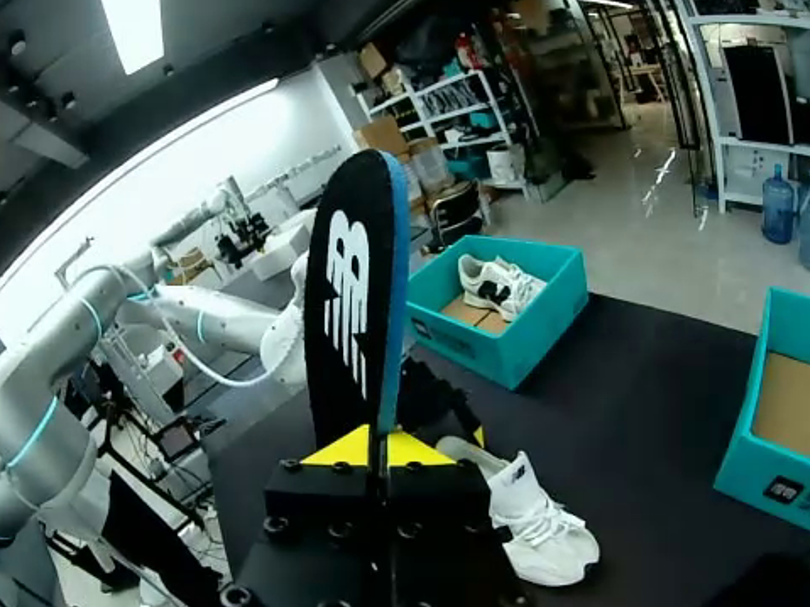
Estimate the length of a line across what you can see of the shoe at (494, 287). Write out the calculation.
Real span ≈ 11.9 cm
Opposite edges: (486, 307), (506, 262)
Apparent span = √((506 - 486)² + (307 - 262)²) = 49 px
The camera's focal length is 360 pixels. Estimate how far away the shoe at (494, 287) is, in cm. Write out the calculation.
Depth = focal length · real span / apparent span = 360 · 11.9 / 49 = 87.4 cm
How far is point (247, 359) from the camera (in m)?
1.294
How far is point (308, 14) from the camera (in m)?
3.818
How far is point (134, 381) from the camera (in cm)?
172.8
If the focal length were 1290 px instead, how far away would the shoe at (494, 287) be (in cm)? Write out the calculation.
Depth = focal length · real span / apparent span = 1290 · 11.9 / 49 = 313.3 cm
